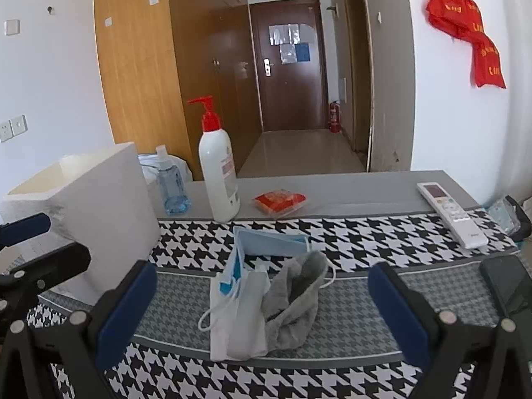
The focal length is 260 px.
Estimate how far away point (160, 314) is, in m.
0.250
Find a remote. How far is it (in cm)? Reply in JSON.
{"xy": [453, 214], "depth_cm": 31.1}
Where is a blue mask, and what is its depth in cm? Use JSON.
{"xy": [272, 241], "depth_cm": 30.9}
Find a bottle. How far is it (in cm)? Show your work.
Pixel: (218, 177)
Endpoints: (199, 162), (233, 156)
Size in the image = sqrt((233 - 199)^2 + (162 - 156)^2) = 35 px
True size: about 5.4 cm
Depth = focal length * true size / size in the image = 260 * 5.4 / 35 = 40.1 cm
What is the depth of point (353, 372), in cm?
17.0
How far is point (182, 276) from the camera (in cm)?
30.8
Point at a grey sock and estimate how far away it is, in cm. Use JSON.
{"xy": [297, 302], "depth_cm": 19.9}
